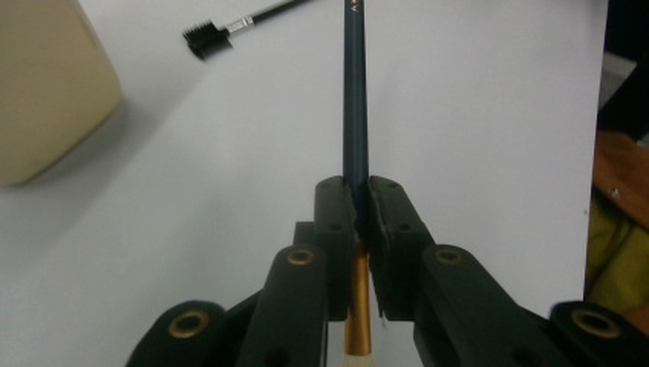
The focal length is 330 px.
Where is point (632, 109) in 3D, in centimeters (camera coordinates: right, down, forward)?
(39.9, -9.6, 42.8)

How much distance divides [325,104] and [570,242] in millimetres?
167

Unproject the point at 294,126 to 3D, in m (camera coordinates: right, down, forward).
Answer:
(-0.019, -0.035, 0.202)

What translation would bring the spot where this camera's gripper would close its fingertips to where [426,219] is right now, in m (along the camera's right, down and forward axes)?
(0.047, 0.013, 0.072)

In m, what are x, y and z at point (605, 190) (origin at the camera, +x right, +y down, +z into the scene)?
(0.239, 0.006, 0.281)

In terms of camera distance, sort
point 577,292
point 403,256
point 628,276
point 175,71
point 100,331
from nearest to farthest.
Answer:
point 403,256 < point 100,331 < point 577,292 < point 175,71 < point 628,276

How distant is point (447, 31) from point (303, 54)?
0.124 m

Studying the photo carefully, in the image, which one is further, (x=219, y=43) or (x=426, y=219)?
(x=219, y=43)

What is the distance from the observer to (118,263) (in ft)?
0.498

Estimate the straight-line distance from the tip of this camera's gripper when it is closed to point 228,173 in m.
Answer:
0.093

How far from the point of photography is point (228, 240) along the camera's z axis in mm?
164

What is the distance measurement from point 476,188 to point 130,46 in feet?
0.774

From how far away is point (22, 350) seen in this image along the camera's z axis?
132mm

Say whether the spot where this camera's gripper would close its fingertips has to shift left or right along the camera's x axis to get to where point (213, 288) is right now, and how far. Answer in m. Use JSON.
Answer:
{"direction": "left", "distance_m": 0.061}

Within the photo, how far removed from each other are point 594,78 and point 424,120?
0.164 metres

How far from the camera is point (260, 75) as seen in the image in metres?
0.217

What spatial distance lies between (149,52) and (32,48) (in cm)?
9.0

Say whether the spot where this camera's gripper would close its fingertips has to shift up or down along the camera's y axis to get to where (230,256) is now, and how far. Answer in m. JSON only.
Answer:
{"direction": "down", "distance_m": 0.028}

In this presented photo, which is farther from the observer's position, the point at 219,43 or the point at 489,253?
the point at 219,43

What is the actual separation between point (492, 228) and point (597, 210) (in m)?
0.165

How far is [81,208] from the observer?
0.161m

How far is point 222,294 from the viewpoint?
15.2 cm

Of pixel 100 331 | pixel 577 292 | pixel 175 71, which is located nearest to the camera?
pixel 100 331

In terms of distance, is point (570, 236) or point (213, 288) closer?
point (213, 288)

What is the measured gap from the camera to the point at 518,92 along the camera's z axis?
0.805 feet

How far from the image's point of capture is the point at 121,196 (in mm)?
167

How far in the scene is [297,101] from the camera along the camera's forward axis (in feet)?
0.694
